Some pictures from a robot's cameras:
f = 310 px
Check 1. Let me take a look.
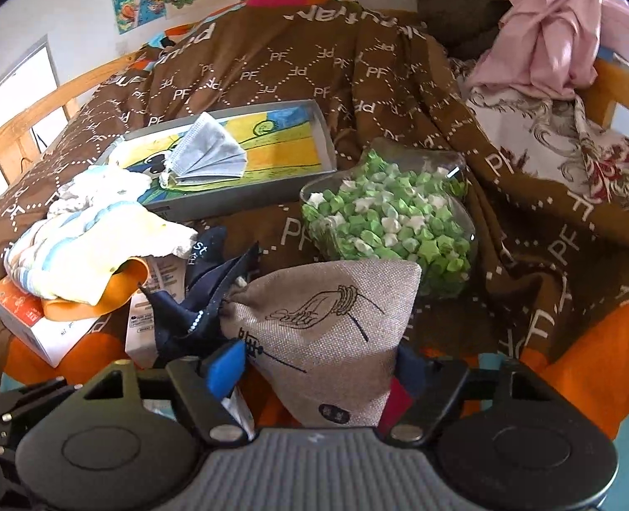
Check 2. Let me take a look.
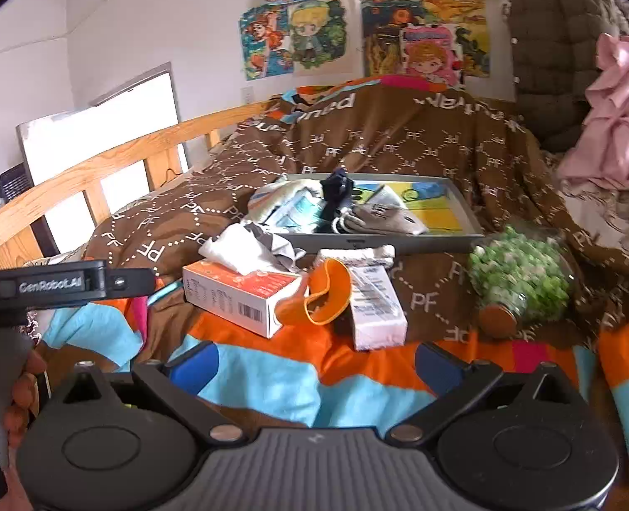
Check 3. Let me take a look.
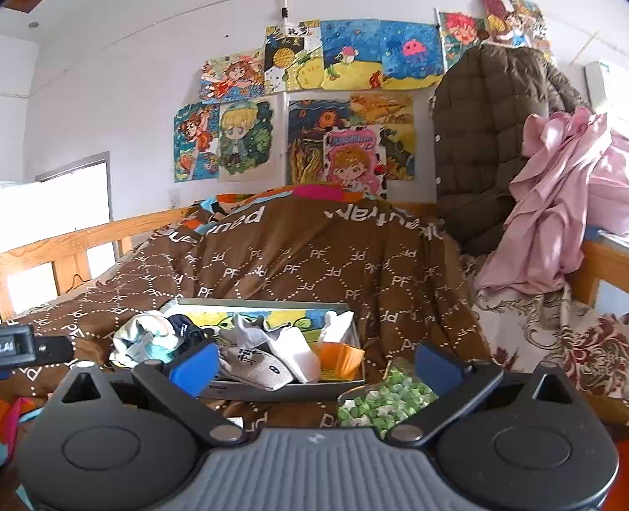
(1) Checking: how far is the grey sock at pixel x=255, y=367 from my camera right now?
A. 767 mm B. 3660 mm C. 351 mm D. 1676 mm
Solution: C.
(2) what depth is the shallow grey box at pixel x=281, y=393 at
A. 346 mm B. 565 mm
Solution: A.
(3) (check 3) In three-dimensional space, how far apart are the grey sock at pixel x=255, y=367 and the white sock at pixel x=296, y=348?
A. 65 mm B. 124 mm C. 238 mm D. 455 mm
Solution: A.
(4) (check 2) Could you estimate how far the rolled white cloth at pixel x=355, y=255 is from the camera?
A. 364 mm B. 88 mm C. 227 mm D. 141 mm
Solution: A.
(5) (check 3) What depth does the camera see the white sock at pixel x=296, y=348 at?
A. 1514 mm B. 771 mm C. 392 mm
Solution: C.
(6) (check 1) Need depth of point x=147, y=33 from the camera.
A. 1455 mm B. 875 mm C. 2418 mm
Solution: B.
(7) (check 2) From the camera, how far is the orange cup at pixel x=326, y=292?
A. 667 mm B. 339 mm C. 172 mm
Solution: B.
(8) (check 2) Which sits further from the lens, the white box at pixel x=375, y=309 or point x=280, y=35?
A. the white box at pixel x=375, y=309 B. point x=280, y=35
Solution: B.
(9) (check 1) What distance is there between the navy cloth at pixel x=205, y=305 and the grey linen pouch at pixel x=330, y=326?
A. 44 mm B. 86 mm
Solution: B.
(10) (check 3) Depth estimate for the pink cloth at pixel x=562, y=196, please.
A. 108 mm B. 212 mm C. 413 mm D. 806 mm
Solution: C.
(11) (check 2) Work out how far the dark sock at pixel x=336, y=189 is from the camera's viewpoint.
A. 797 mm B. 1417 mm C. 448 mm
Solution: C.
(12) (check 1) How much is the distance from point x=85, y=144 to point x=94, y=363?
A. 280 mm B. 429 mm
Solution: B.
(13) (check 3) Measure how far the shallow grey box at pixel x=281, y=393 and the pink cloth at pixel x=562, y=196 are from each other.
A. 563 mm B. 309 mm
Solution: A.
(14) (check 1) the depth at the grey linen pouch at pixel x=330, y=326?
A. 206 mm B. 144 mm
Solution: B.
